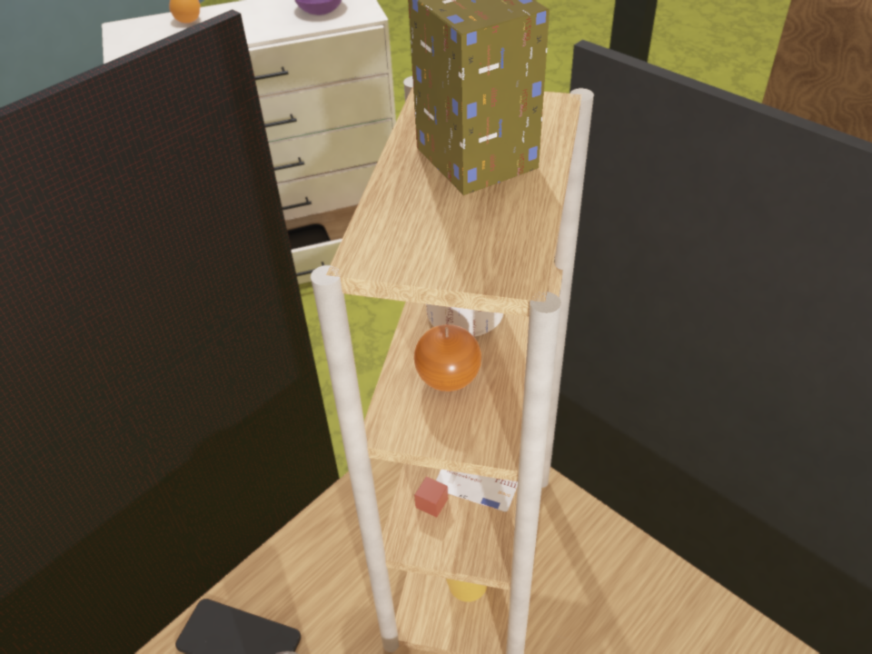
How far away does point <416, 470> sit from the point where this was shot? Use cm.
90
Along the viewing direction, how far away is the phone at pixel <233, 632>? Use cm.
99
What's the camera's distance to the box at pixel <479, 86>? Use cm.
55
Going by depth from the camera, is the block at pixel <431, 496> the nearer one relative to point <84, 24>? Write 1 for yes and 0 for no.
1
